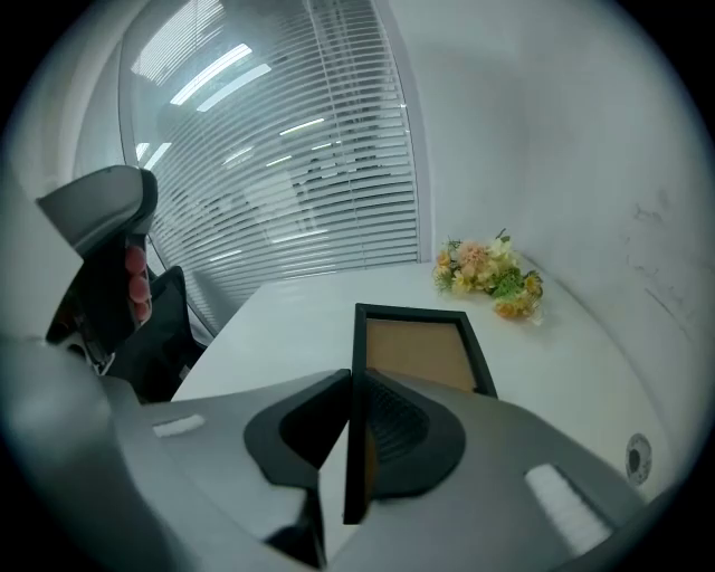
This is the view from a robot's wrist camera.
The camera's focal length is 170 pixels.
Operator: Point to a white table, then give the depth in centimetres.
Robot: x=279, y=320, 34.6 centimeters
